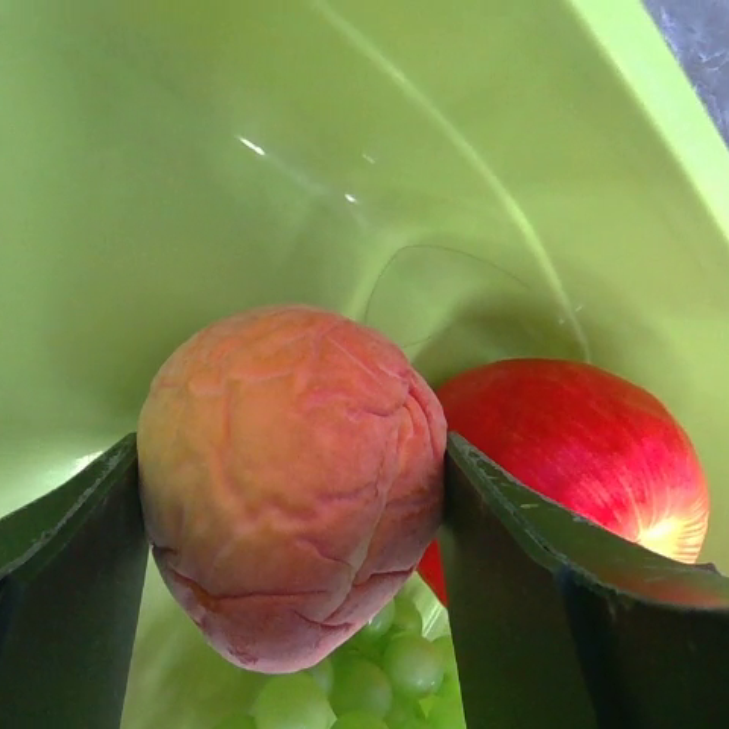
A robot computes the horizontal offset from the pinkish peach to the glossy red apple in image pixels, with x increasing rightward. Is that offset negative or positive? positive
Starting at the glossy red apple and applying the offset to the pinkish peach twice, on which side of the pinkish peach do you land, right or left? left
